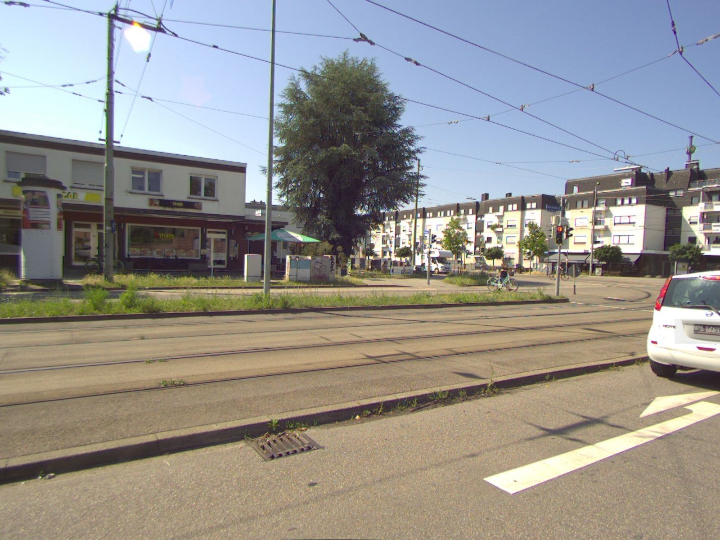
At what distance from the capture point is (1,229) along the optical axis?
2664cm

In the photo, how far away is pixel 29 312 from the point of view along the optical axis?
27.9 feet

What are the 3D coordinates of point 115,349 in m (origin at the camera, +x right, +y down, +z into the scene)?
(-3.70, 1.16, 6.49)

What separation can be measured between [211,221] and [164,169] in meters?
4.72

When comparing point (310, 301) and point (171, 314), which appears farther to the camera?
point (310, 301)

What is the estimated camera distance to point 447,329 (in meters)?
9.61

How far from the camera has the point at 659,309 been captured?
651 cm

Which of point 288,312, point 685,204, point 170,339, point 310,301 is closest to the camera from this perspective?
point 170,339

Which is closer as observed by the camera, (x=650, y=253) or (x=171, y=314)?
(x=171, y=314)

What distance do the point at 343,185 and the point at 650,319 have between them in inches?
1354

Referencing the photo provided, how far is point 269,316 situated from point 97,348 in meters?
4.35

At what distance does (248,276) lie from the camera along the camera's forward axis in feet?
75.5

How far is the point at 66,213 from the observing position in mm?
24620

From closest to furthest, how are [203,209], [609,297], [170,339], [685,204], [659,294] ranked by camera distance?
[659,294] → [170,339] → [609,297] → [203,209] → [685,204]

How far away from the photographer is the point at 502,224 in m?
80.7

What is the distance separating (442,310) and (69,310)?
30.6 ft

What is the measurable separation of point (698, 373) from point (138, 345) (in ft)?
27.6

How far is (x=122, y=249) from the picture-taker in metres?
26.3

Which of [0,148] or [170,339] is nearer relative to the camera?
[170,339]

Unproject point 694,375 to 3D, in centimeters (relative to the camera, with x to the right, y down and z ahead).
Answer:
(474, 144, 656)

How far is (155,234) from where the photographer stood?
2735 centimetres

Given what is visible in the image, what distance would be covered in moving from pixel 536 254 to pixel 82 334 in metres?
76.7

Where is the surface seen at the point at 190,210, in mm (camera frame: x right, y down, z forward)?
(-10399, -3473, 26619)
